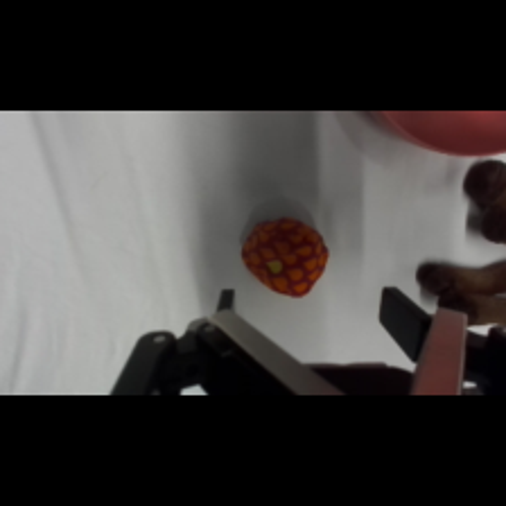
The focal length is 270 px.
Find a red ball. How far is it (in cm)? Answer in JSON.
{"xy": [285, 256], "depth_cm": 21.7}
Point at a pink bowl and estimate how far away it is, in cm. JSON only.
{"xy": [446, 127], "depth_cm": 21.7}
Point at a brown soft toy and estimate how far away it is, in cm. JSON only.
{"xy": [486, 193], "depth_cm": 23.1}
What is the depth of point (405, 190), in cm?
24.5
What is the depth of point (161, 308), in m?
0.274
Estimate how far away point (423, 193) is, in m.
0.246
